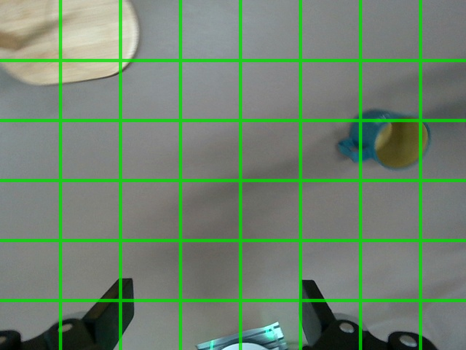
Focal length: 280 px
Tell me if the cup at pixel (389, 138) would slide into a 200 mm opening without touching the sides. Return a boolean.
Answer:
True
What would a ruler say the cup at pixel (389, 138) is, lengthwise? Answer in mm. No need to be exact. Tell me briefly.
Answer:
That's around 118 mm.
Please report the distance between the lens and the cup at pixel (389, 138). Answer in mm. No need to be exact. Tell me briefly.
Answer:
Roughly 470 mm from the viewpoint.
